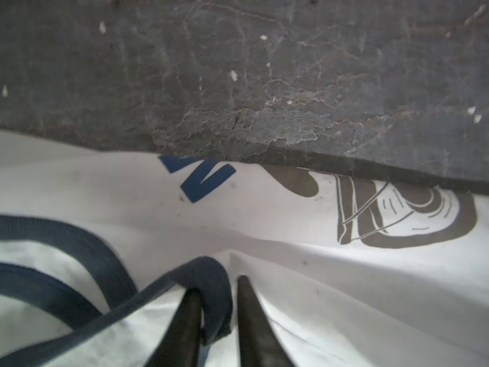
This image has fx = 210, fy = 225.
From where the fingers are now, what move reaches the navy strap at x=201, y=274? Give all three directions.
Estimate: 0.7 centimeters left, 1.1 centimeters up and 0.2 centimeters forward.
Looking at this frame, should the TCP go left to align with the navy-trimmed strap at x=18, y=282? Yes or no?
yes
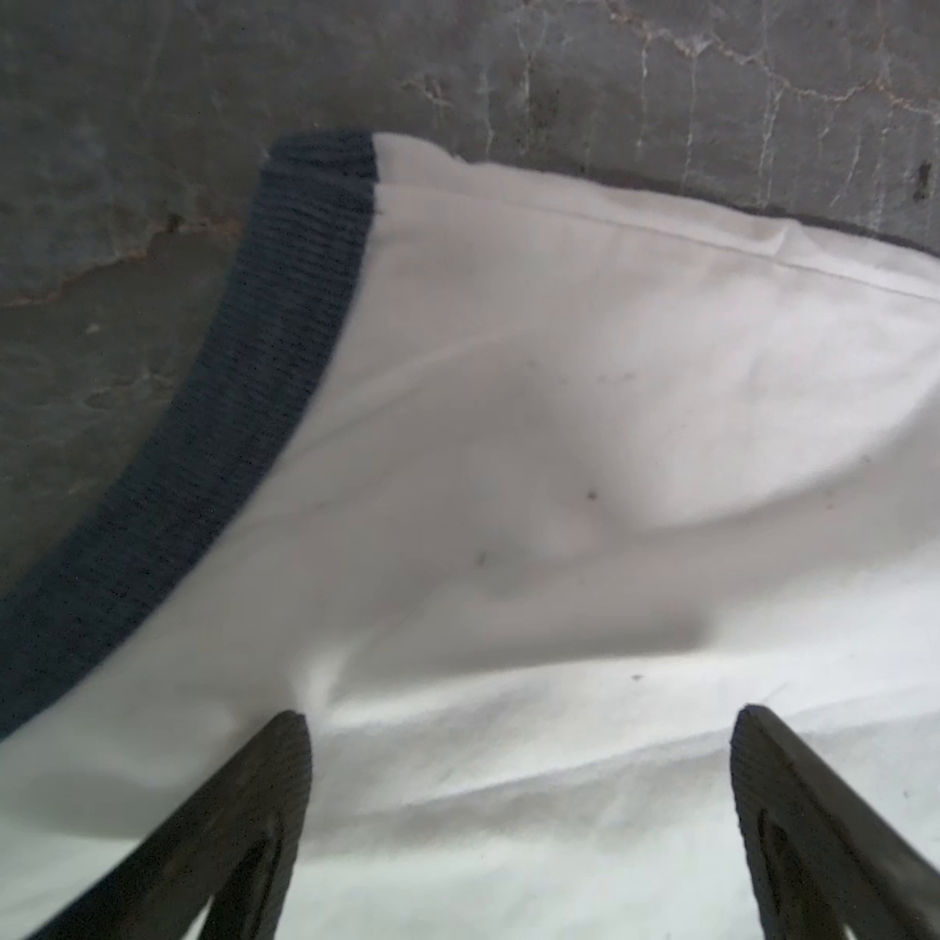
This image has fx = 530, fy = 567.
From where the fingers are now, what move reaches the navy-trimmed strap at x=56, y=628? Give all three directions.
Estimate: 7.5 centimeters left, 2.7 centimeters up and 0.2 centimeters forward.
Looking at this frame, should the TCP go left to align with the white cloth at x=693, y=458? Yes or no?
no
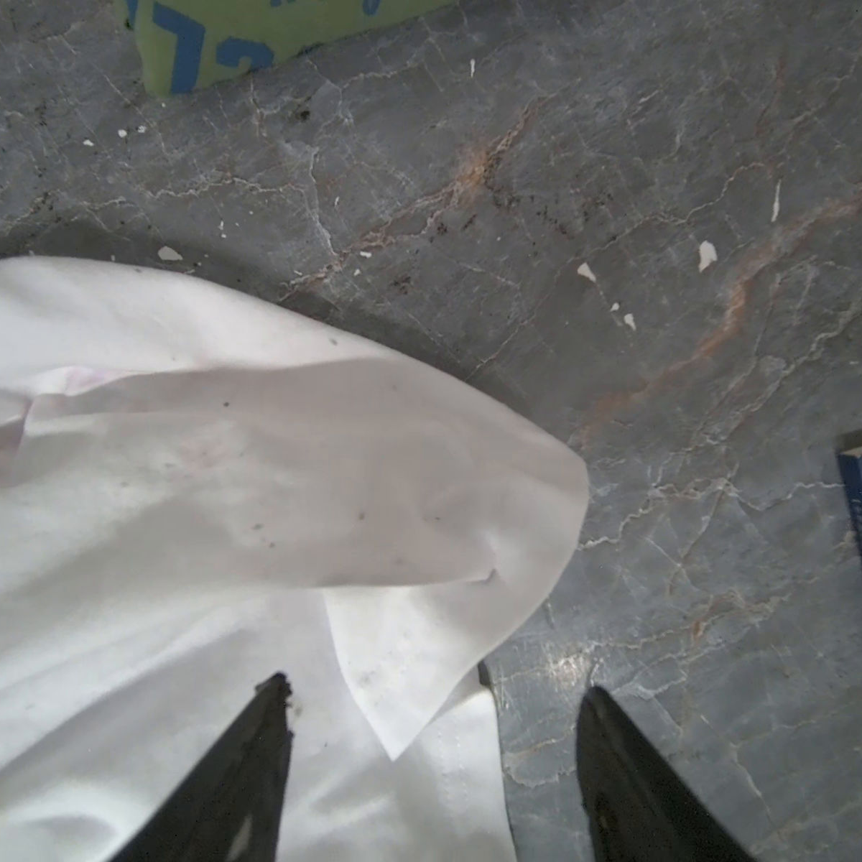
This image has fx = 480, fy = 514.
Looking at this frame, should the TCP go left to align with the white cloth at x=123, y=492? Yes or no?
yes
